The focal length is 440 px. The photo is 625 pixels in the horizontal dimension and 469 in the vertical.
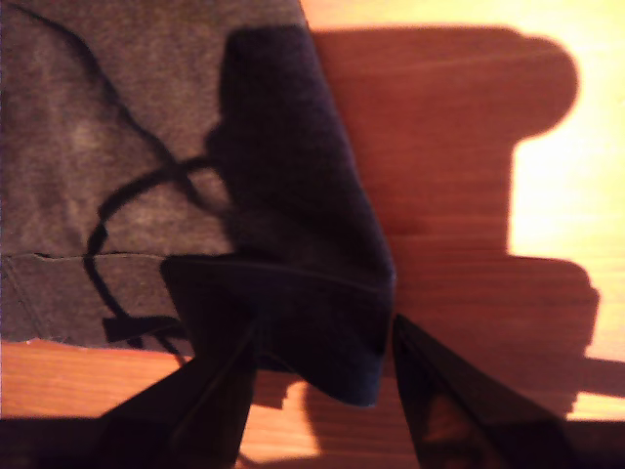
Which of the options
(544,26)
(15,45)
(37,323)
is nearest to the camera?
(544,26)

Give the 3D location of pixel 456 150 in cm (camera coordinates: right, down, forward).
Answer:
(3.8, -2.3, 12.3)

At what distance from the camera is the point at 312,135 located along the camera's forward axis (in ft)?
0.40

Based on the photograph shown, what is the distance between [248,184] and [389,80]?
0.05m

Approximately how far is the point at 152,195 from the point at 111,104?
1.16 inches

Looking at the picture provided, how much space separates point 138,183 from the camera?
5.57 inches

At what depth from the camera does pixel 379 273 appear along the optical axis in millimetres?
130

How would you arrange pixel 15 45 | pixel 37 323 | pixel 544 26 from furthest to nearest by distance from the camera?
1. pixel 37 323
2. pixel 15 45
3. pixel 544 26

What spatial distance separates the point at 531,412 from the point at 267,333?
0.09m

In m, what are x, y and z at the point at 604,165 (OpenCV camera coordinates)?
(0.073, -0.018, 0.114)

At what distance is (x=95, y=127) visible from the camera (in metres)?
0.14

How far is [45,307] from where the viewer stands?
17.0 cm

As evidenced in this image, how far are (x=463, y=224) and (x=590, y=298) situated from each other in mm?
39

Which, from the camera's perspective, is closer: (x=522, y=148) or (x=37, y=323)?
(x=522, y=148)

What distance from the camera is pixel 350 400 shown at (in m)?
0.14

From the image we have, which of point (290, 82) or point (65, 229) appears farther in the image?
point (65, 229)

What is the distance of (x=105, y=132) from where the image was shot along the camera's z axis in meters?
0.14

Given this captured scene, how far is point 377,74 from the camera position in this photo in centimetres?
12.4

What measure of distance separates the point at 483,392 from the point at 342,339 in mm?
57

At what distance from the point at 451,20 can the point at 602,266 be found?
0.251 ft

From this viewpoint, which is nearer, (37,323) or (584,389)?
(584,389)

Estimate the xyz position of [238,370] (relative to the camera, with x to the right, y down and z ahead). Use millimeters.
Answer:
(-19, 32, 106)

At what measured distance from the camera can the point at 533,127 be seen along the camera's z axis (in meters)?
0.12
